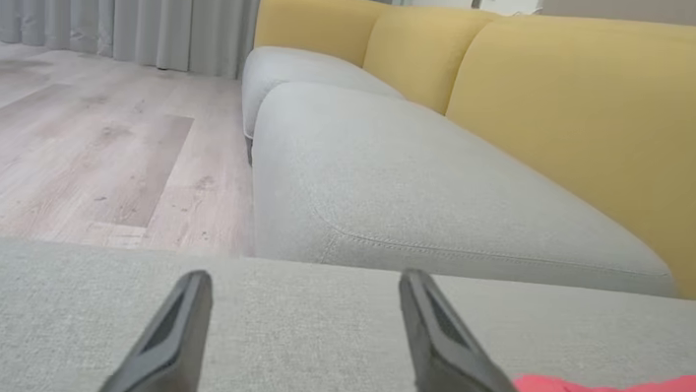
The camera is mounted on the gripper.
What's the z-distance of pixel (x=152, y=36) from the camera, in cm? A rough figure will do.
336 cm, roughly.
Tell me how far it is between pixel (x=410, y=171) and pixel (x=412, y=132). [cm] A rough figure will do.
Estimated: 30 cm.
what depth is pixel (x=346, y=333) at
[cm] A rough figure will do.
The camera is 30 cm from pixel (x=346, y=333).
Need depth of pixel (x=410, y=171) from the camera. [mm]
Its depth is about 754 mm.
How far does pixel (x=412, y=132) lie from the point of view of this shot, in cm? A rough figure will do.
Somewhere near 104 cm.
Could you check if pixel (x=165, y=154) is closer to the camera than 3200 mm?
Yep
